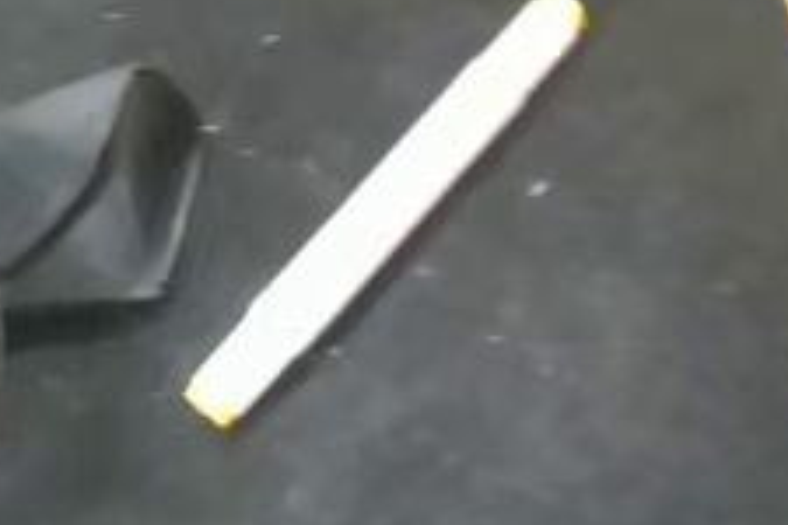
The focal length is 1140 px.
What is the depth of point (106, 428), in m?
0.33
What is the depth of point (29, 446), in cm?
33.6
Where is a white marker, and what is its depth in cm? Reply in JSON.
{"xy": [450, 138], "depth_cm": 31.4}
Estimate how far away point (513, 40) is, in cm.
32.1
